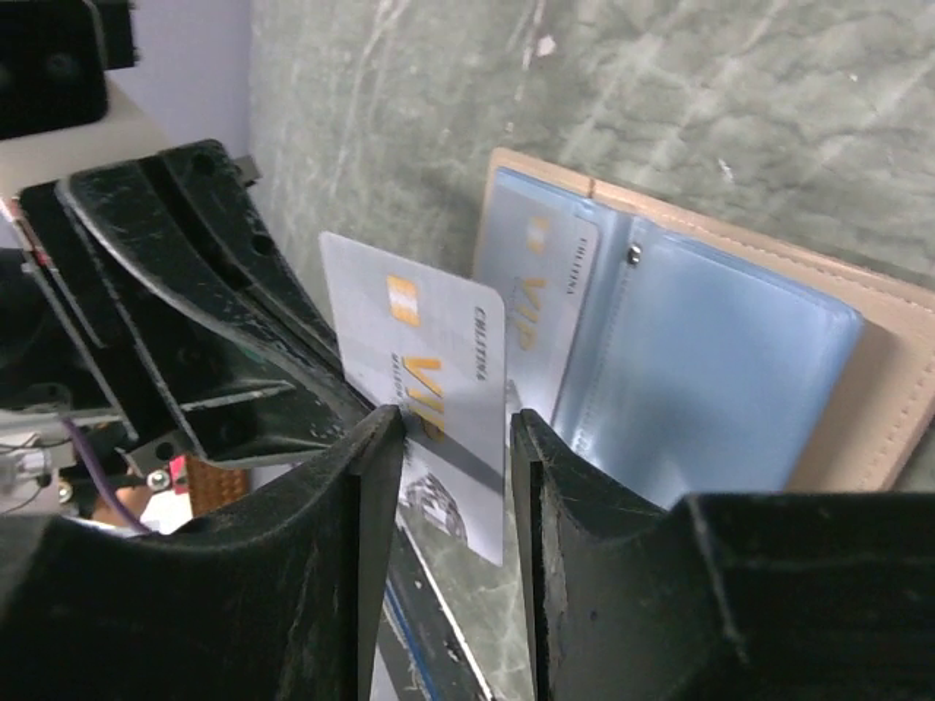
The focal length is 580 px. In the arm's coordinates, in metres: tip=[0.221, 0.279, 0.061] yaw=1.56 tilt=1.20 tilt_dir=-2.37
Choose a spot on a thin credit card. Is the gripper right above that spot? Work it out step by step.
Thin credit card: pixel (536, 251)
Going straight down, the gripper lands at: (466, 411)
Gap right in the picture ≈ -0.030 m, after correcting for the viewing angle (in raw pixels, the point is right of the landing spot)
Gap up in the picture ≈ 0.042 m
Picture right, in the arm's axes = (cos(yaw), sin(yaw)) = (cos(1.56), sin(1.56)) = (0.011, 1.000)
Picture up, in the arm's axes = (-sin(yaw), cos(yaw)) = (-1.000, 0.011)
Move = gap right × picture right + gap up × picture up = -0.030 × (0.011, 1.000) + 0.042 × (-1.000, 0.011) = (-0.042, -0.030) m
Target = tip + move = (0.221, 0.279) + (-0.042, -0.030) = (0.179, 0.249) m
Length of the move = √((-0.042)² + (-0.030)²) = 0.052 m
Lined up (within 0.02 m)? 0.052 ≥ 0.02, so no
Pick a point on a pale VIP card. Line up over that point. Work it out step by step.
Pale VIP card: pixel (420, 329)
Going straight down, the gripper lands at: (466, 411)
Gap right in the picture ≈ 0.012 m, after correcting for the viewing angle (in raw pixels, the point is left of the landing spot)
Gap up in the picture ≈ 0.024 m
Picture right, in the arm's axes = (cos(yaw), sin(yaw)) = (cos(1.56), sin(1.56)) = (0.011, 1.000)
Picture up, in the arm's axes = (-sin(yaw), cos(yaw)) = (-1.000, 0.011)
Move = gap right × picture right + gap up × picture up = 0.012 × (0.011, 1.000) + 0.024 × (-1.000, 0.011) = (-0.024, 0.012) m
Target = tip + move = (0.221, 0.279) + (-0.024, 0.012) = (0.197, 0.291) m
Length of the move = √((-0.024)² + 0.012²) = 0.027 m
Lined up already (within 0.02 m)? 0.027 ≥ 0.02, so no
